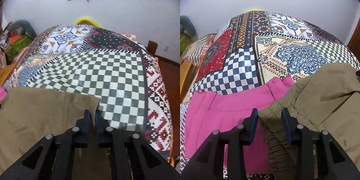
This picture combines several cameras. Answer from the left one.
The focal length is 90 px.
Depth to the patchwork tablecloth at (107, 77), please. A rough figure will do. 18 cm.
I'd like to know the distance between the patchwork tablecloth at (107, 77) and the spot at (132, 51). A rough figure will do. 11 cm.
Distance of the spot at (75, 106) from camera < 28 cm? Yes.
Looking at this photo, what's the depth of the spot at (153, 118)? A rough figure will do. 11 cm.
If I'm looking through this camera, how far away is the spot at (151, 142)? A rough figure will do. 9 cm.
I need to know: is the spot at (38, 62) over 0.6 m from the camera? No.
